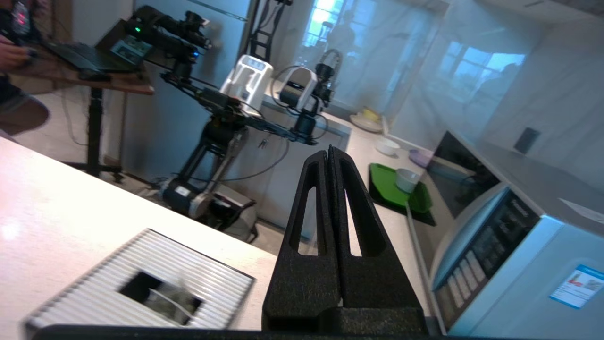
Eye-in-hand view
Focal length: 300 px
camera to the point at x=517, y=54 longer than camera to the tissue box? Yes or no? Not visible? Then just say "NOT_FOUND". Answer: Yes
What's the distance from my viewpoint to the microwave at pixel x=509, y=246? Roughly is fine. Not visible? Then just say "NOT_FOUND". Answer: Roughly 433 millimeters
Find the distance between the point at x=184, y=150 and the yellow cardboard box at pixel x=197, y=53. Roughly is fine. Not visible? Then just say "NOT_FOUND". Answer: NOT_FOUND
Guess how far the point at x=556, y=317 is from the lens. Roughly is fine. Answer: Roughly 441 millimeters
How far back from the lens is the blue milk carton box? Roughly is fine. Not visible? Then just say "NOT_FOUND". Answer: NOT_FOUND
